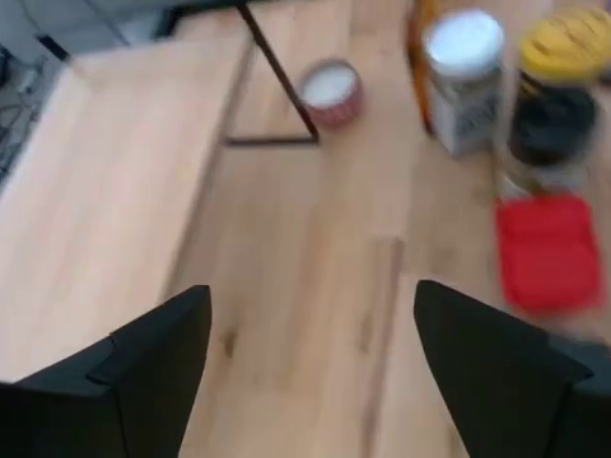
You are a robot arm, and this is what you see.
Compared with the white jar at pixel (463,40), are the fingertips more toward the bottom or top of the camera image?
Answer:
The fingertips are nearer the bottom of the camera image than the white jar at pixel (463,40).
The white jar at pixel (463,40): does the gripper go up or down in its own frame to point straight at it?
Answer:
The gripper should go up.
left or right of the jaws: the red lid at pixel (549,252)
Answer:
Right.
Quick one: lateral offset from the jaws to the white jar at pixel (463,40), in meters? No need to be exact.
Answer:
That's 0.11 meters right.
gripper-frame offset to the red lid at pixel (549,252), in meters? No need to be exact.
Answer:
Shift 0.14 meters right, 0.03 meters down and 0.11 meters forward.
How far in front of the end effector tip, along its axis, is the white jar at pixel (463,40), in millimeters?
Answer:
195 millimeters.
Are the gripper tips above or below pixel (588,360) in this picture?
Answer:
In the picture, the gripper tips are above pixel (588,360).
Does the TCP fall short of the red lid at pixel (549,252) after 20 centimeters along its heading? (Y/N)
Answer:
N
